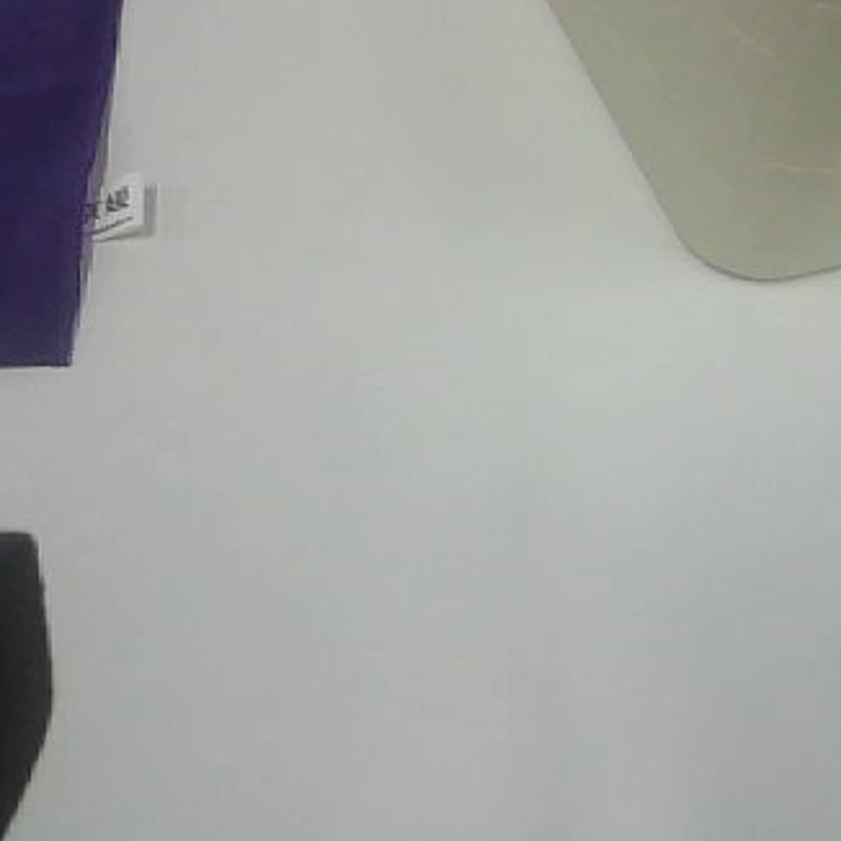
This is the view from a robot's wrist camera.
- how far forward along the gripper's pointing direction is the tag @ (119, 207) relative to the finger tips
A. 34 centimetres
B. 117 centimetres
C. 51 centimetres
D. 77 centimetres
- A. 34 centimetres
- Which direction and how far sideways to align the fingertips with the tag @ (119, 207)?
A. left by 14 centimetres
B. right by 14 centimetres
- A. left by 14 centimetres
